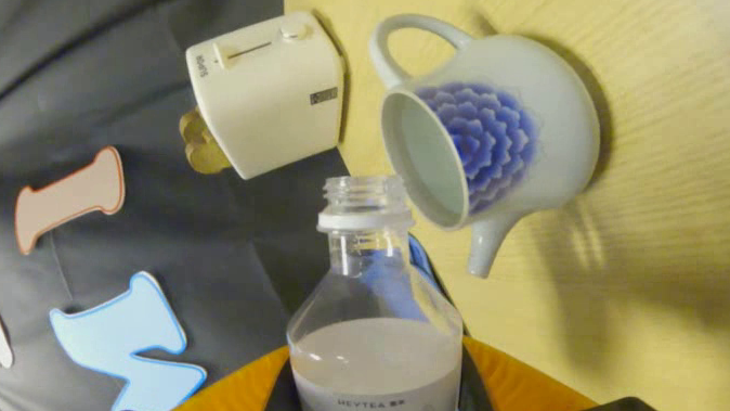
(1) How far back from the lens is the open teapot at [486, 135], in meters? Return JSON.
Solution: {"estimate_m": 0.103}
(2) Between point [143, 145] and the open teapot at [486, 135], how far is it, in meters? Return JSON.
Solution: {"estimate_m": 0.670}
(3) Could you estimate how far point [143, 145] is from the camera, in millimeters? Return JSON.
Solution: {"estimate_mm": 567}
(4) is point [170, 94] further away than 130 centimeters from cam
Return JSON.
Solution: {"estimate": false}
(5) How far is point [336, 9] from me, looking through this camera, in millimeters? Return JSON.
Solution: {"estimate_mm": 303}
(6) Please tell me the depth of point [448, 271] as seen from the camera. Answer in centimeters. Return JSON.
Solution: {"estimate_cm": 37.0}
